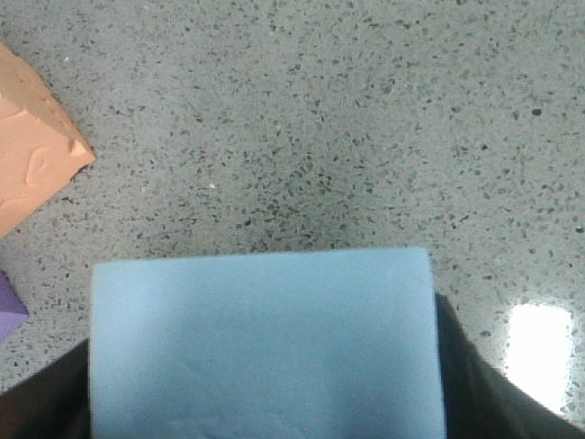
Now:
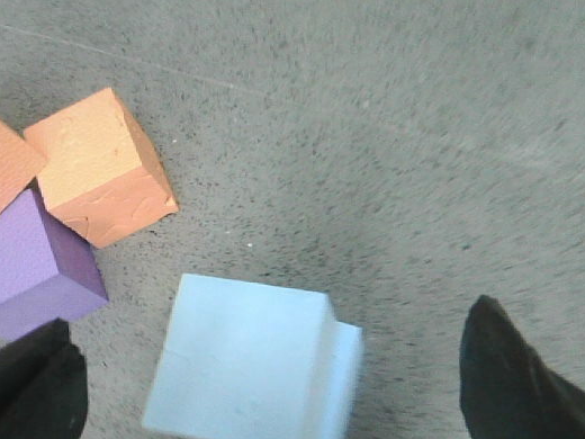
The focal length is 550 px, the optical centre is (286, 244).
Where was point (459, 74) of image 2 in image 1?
out of view
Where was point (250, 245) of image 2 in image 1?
[212, 187]
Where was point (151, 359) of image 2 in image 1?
hidden
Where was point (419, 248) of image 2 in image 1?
[463, 131]
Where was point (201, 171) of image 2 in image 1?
[115, 94]
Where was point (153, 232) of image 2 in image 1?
[67, 199]
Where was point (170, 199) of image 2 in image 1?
[76, 145]
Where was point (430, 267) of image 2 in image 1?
[487, 155]
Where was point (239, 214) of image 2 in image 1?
[184, 144]
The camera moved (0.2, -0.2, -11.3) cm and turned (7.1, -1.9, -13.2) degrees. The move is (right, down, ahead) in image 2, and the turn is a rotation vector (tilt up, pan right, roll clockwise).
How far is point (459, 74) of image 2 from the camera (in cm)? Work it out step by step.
Same point in image 1: out of view, so can't triangulate
Depth ≈ 36.7 cm
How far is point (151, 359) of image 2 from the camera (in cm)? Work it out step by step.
Same point in image 1: hidden, so can't triangulate
Depth ≈ 33.4 cm
